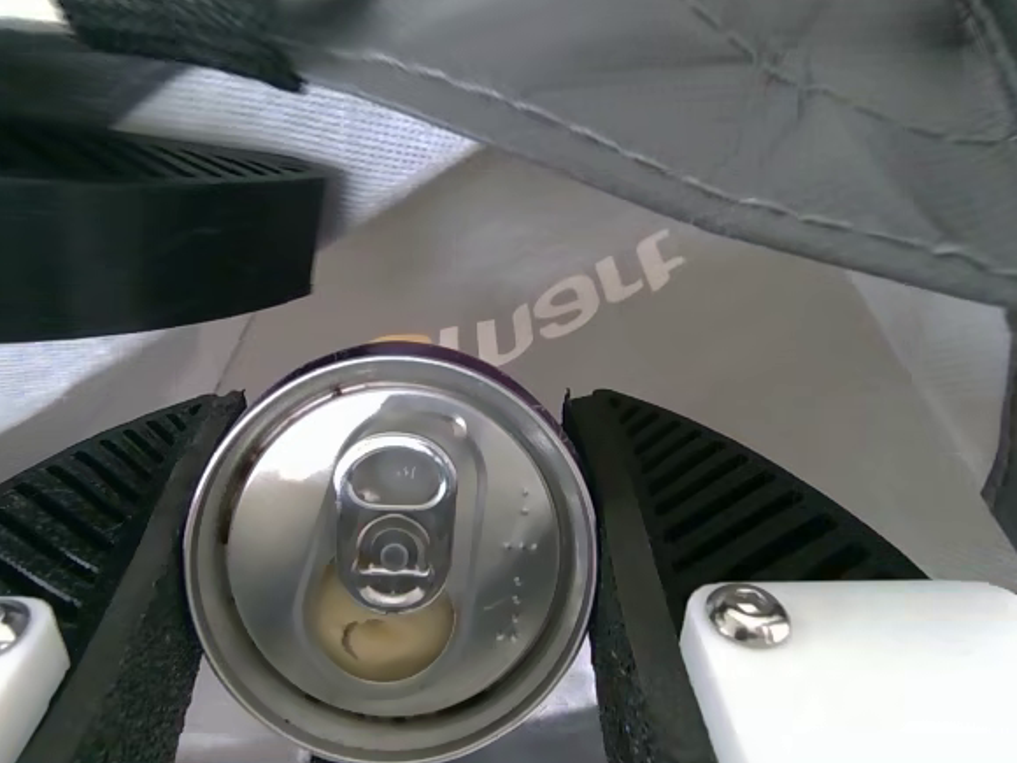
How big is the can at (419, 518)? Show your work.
True span ≈ 5.6 cm
Opposite edges: (278, 731), (511, 380)
Apparent span = √((511 − 278)² + (731 − 380)²) = 421 px
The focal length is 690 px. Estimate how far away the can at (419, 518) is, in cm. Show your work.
Distance from the camera = focal length × true span / apparent span = 690 × 5.6 / 421 = 9.2 cm
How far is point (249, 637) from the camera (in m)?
0.094
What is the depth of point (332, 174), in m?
0.121
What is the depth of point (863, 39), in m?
0.078
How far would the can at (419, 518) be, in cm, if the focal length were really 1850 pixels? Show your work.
Distance from the camera = focal length × true span / apparent span = 1850 × 5.6 / 421 = 24.6 cm
